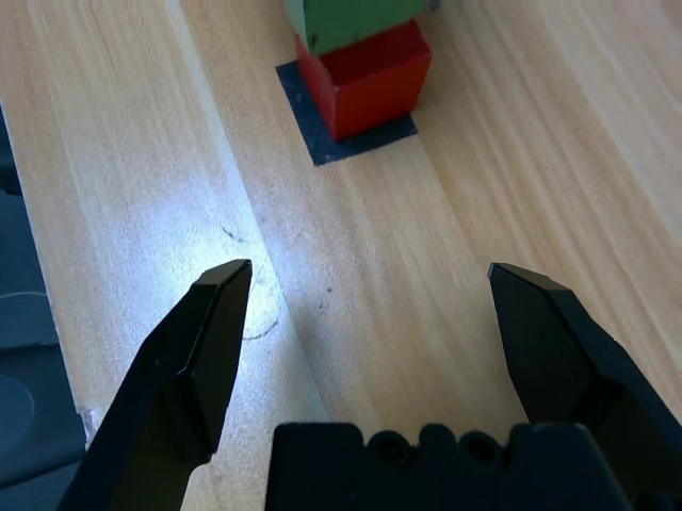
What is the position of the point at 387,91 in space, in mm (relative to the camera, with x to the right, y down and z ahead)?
(21, -65, 166)

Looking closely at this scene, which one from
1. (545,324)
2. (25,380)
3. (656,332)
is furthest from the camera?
(25,380)

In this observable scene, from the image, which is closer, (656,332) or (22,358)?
(656,332)

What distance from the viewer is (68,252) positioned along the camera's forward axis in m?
0.17

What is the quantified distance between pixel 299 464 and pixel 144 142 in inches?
6.68

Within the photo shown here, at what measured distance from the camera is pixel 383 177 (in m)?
0.18

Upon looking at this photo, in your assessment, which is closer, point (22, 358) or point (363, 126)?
point (363, 126)

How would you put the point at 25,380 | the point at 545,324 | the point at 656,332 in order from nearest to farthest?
the point at 545,324 < the point at 656,332 < the point at 25,380

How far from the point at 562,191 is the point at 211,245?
15.3cm

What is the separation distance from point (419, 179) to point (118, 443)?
153 mm

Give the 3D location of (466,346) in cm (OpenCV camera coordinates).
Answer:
(5.2, 3.7, 16.8)

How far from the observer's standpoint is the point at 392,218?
7.12 inches

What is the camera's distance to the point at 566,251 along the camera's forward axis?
0.18 m

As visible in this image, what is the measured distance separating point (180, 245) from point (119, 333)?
0.138 ft

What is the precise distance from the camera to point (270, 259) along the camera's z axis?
175 millimetres

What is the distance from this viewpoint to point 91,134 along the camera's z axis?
18.5 centimetres

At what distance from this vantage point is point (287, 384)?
0.17 metres

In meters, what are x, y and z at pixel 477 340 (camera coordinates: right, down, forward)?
(0.057, 0.034, 0.169)

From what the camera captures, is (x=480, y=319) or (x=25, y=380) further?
(x=25, y=380)

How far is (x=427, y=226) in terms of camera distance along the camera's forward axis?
180mm

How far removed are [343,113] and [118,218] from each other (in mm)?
104

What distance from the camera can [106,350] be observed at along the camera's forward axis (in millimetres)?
164

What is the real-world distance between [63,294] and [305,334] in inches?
3.90
